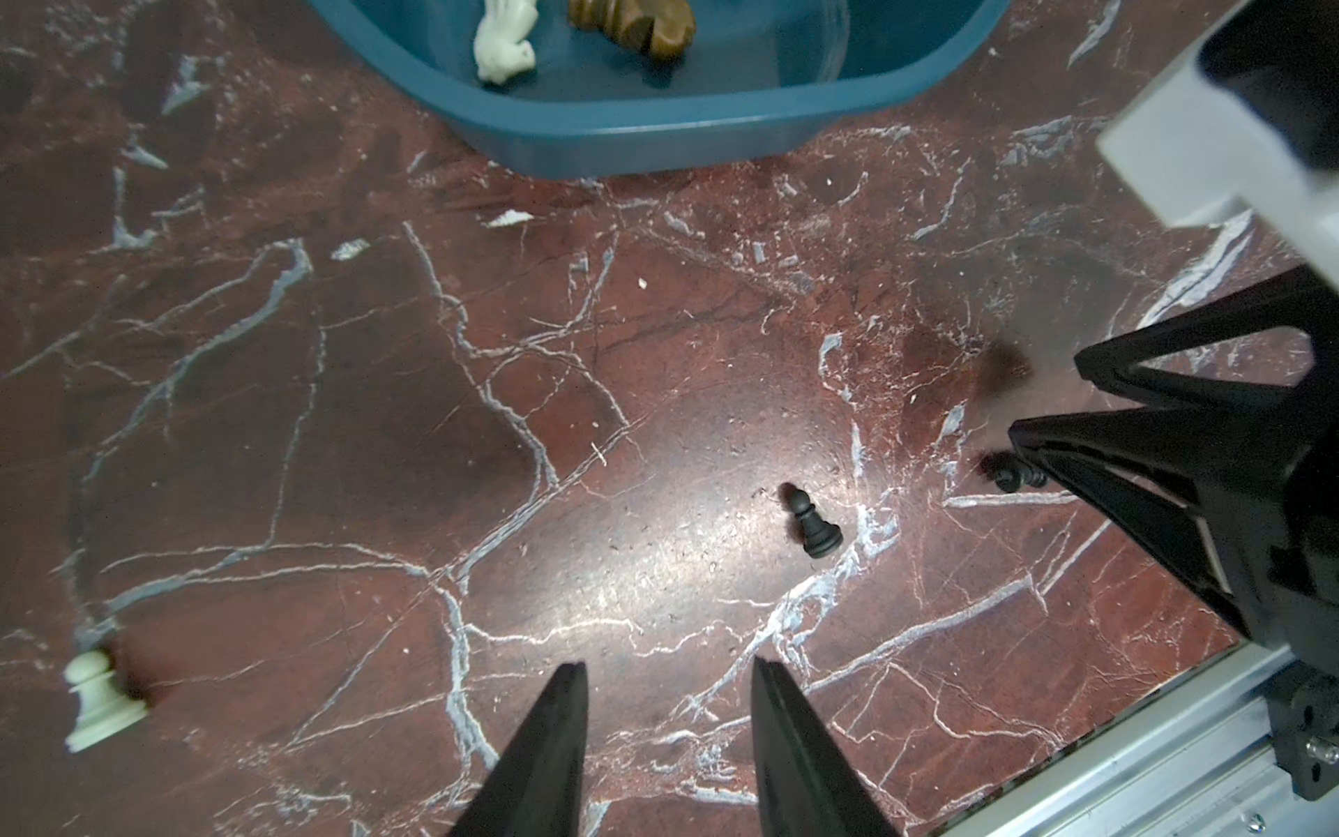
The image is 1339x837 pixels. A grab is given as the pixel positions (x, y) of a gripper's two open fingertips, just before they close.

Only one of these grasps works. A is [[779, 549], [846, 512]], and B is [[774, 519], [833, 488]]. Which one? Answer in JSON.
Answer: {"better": "A", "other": "slips"}

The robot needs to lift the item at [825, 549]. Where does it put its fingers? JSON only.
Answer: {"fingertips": [[763, 548], [858, 502]]}

